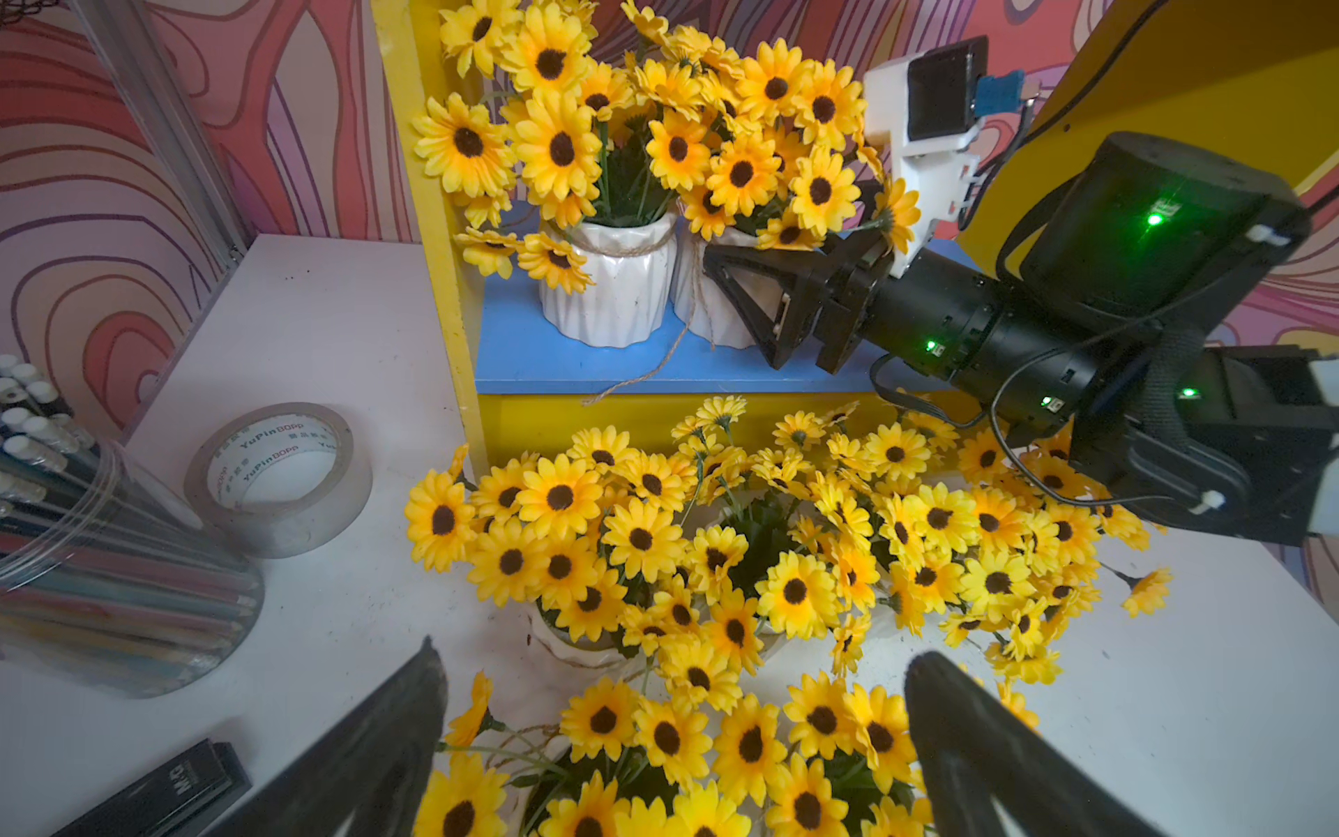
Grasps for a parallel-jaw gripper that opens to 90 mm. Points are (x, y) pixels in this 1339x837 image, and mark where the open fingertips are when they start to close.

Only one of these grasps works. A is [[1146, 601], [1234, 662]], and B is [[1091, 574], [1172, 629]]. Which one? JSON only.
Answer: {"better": "B", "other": "finger_hits_object"}

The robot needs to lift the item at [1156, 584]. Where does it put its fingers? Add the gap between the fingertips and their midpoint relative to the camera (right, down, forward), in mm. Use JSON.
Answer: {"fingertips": [[1098, 580], [1165, 630]], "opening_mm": 43, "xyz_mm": [311, 123, 316]}

